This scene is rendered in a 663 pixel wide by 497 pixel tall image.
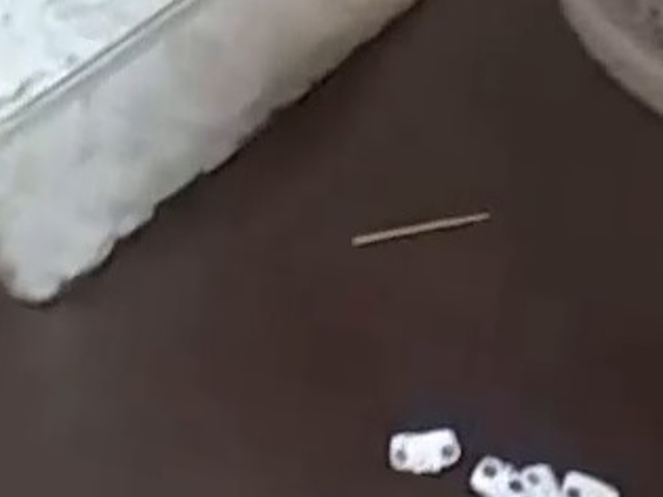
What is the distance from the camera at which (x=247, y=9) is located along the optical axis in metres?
0.466

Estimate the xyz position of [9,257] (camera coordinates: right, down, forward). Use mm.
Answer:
(-123, 4, 446)

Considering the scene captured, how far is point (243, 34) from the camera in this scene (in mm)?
472

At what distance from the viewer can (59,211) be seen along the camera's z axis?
17.49 inches

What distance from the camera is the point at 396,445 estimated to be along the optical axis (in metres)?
0.434

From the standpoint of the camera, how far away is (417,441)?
1.428 feet

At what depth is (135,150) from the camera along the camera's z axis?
45.9cm

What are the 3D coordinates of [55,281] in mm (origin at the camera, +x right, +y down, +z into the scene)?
(-106, 13, 450)

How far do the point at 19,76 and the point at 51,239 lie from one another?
7.5 cm

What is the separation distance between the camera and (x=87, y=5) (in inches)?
18.95

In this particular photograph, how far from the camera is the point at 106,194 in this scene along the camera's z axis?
0.451 meters

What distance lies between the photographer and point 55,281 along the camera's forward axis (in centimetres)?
45.0

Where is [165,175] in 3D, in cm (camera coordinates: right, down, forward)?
(-6.6, -2.9, 46.6)
